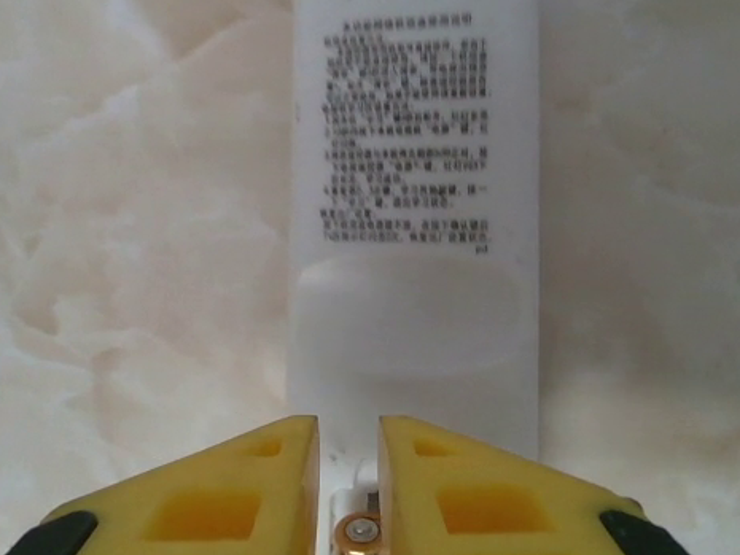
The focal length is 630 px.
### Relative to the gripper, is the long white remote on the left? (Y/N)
N.

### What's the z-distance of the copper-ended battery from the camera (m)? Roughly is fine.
0.11 meters.

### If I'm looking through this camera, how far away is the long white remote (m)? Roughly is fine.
0.11 meters.

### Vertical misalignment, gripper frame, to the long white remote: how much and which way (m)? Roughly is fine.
Up by 0.01 meters.

